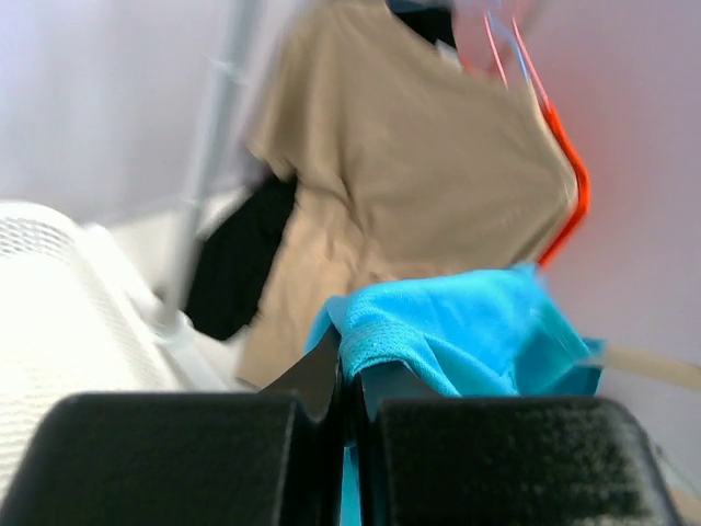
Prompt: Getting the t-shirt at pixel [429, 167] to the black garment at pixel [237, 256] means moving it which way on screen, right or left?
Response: left

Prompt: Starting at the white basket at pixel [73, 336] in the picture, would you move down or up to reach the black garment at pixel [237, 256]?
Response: up

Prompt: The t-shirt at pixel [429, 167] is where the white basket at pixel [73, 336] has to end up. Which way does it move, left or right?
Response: right

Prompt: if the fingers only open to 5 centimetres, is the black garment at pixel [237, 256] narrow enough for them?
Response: Nope.

